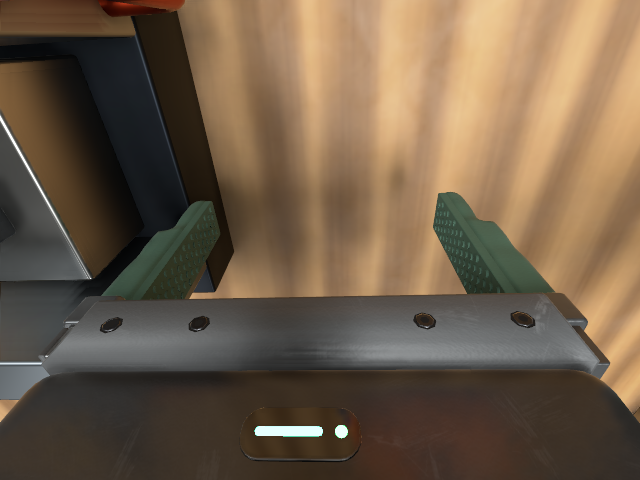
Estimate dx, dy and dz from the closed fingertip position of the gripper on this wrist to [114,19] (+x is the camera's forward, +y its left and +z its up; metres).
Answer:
(-0.040, 0.081, 0.072)

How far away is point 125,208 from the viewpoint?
17.2cm

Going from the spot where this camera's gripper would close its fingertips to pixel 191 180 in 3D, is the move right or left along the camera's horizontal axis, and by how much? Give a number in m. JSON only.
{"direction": "left", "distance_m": 0.076}

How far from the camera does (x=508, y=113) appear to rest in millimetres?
196

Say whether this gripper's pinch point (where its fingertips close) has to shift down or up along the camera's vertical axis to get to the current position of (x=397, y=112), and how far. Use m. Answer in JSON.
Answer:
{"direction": "up", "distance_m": 0.066}

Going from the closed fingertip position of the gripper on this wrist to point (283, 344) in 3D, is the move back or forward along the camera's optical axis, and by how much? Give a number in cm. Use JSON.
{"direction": "back", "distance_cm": 9.7}

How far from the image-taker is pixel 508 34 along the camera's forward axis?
17.4 centimetres

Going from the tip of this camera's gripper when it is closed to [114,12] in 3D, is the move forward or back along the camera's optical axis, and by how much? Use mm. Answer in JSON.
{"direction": "back", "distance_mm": 44}

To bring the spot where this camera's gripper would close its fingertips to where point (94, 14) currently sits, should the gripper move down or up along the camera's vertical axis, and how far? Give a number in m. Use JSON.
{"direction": "up", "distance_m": 0.067}

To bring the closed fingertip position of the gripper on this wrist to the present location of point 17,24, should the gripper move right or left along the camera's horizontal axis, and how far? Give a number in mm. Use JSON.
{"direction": "left", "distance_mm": 83}

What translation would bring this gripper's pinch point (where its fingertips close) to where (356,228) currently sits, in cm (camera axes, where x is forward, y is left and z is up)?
(8.0, -2.6, -0.4)

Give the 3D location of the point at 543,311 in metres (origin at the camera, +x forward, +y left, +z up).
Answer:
(0.070, -0.049, -0.016)

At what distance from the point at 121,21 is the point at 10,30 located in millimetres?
54

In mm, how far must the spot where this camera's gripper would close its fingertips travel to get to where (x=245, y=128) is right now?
89

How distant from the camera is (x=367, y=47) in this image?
0.180 m

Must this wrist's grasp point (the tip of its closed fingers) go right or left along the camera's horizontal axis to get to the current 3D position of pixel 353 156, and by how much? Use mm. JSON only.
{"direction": "right", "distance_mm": 20}

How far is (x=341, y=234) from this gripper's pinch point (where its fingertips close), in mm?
85

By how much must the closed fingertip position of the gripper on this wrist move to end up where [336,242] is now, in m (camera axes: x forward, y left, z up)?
(0.088, -0.011, -0.015)
